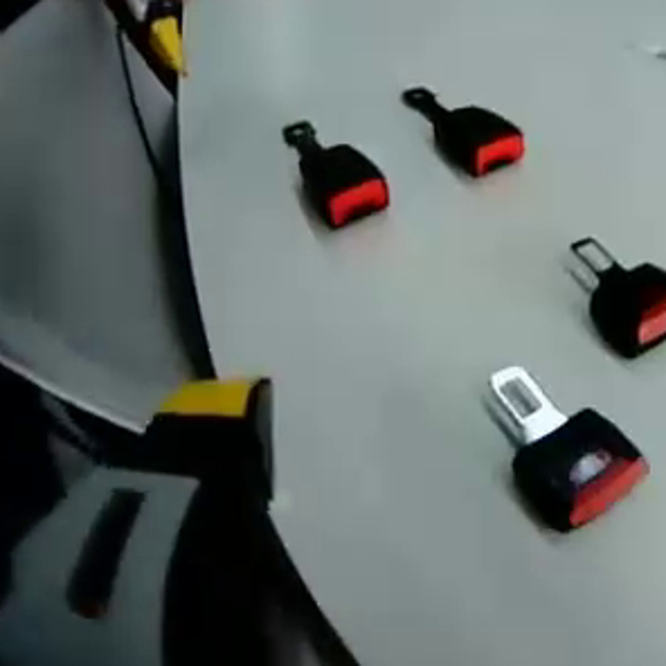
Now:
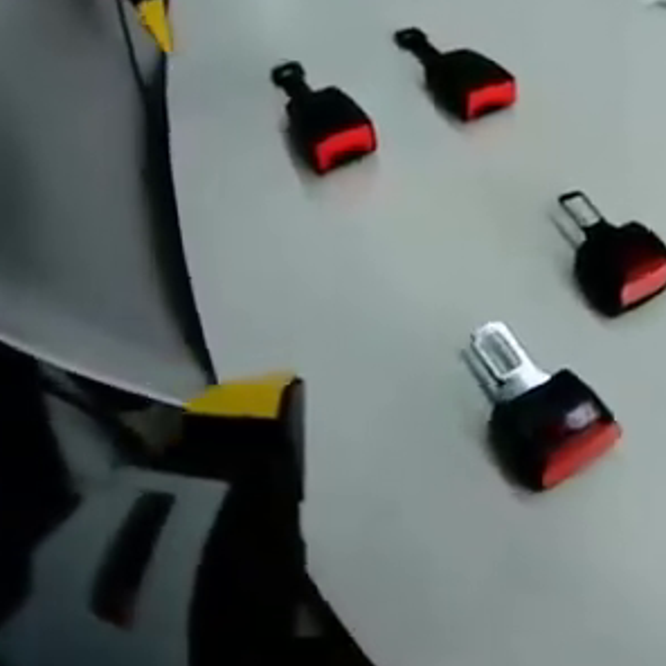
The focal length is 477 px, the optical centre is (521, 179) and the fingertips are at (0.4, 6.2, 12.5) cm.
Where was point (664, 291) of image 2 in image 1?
out of view
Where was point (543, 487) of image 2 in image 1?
[571, 527]
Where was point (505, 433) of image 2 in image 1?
[529, 475]
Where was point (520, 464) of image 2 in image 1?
[547, 505]
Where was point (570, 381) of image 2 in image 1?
[593, 419]
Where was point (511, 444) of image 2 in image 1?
[536, 486]
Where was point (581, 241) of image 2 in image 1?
[595, 286]
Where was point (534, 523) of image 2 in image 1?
[561, 563]
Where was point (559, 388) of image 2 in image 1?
[582, 427]
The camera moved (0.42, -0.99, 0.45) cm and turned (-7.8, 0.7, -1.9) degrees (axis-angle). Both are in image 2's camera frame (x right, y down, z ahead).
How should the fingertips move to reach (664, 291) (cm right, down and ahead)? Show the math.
In image 1: out of view, so can't triangulate
Depth ≈ 27.8 cm
Right of the camera ≈ 8.8 cm
Down from the camera ≈ 6.9 cm
From the fingertips = (right, down, depth) − fingertips = (8.8, 6.9, 27.8) − (0.4, 6.2, 12.5) = (8.4, 0.7, 15.3) cm
Between the fingers? no
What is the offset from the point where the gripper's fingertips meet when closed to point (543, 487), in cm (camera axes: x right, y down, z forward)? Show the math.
In image 1: (571, 527)
Lens distortion: too large to triangulate
Depth ≈ 18.3 cm
Right of the camera ≈ 1.0 cm
Down from the camera ≈ 13.9 cm
From the fingertips = (right, down, depth) − fingertips = (1.0, 13.9, 18.3) − (0.4, 6.2, 12.5) = (0.6, 7.7, 5.8) cm
Between the fingers? no
